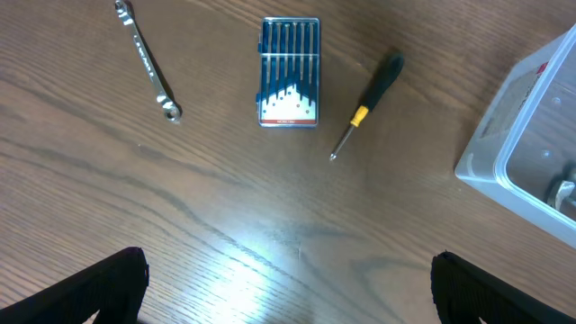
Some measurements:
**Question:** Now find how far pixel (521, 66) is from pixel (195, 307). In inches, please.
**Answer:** Approximately 18.4 in

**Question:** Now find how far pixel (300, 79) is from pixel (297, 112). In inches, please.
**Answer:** Approximately 1.6 in

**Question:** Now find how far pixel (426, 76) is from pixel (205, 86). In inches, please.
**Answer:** Approximately 10.7 in

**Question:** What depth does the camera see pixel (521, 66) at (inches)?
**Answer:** Approximately 12.7 in

